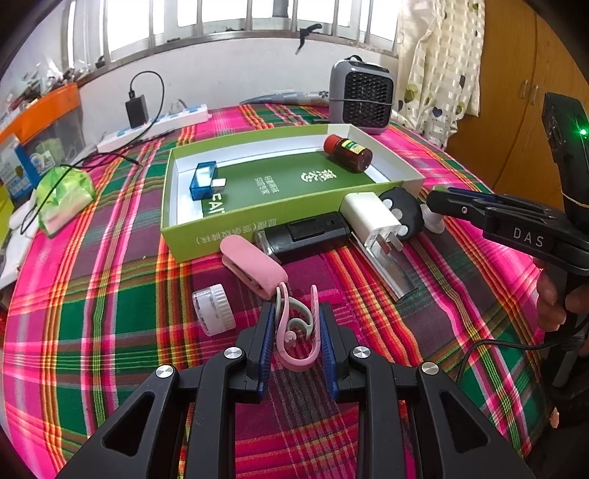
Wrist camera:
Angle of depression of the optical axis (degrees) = 47
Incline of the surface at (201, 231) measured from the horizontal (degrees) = 86
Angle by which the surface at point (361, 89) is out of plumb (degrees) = 6
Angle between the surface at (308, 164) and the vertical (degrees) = 90
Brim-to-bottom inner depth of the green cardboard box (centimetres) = 3
